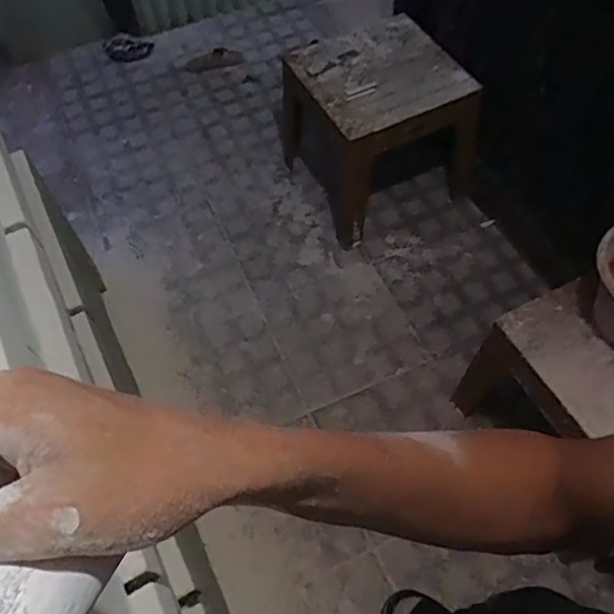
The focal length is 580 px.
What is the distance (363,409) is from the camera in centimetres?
162.9

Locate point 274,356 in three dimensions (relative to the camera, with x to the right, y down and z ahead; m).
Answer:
(-0.094, 0.145, 1.684)

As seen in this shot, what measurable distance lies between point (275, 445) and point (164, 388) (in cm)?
149.3

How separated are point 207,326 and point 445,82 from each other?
0.960 meters

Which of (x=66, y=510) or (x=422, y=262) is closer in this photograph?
(x=66, y=510)

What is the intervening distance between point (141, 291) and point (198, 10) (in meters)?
1.286

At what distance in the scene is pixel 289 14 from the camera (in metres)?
2.296

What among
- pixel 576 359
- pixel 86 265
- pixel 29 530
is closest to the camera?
pixel 29 530

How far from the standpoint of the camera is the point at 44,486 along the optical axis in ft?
0.623

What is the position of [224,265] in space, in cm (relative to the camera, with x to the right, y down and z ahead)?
(-26.3, -13.3, 184.0)

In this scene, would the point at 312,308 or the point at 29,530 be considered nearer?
the point at 29,530

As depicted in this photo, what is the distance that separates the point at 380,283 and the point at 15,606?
167.2 centimetres

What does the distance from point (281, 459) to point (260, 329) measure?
1499 mm

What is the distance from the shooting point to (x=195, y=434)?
0.739ft

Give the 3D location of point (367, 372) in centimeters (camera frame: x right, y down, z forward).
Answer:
(16.4, 17.5, 155.1)

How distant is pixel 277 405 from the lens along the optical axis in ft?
5.488

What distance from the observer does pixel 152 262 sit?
1.858m

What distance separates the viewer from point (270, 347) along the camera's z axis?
66.69 inches

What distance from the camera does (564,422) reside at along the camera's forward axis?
1.173 metres

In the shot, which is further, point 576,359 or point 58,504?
point 576,359

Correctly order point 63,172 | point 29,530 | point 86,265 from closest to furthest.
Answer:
1. point 29,530
2. point 86,265
3. point 63,172

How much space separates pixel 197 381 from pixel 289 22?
1.502 m

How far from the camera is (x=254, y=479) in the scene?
0.749 ft
